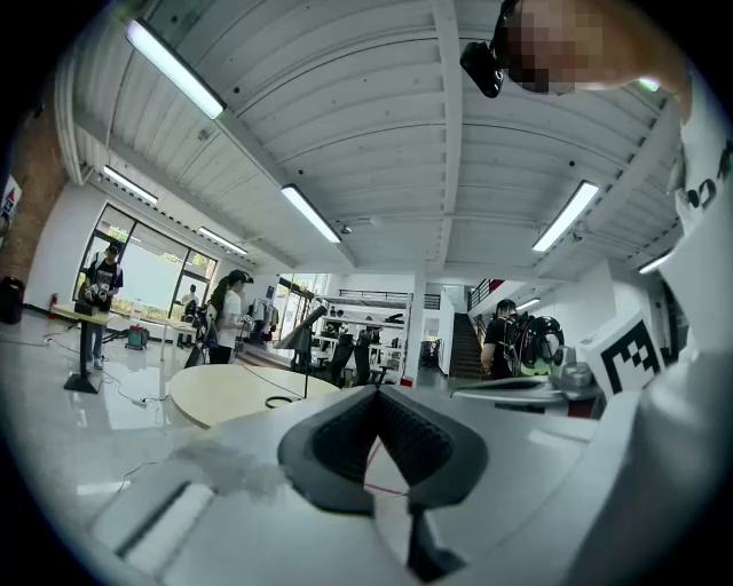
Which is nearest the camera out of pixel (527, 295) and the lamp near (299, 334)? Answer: lamp near (299, 334)
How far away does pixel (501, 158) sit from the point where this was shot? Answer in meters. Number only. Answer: 1.00
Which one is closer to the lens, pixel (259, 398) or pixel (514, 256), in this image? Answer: pixel (259, 398)
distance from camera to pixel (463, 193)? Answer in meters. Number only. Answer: 1.49
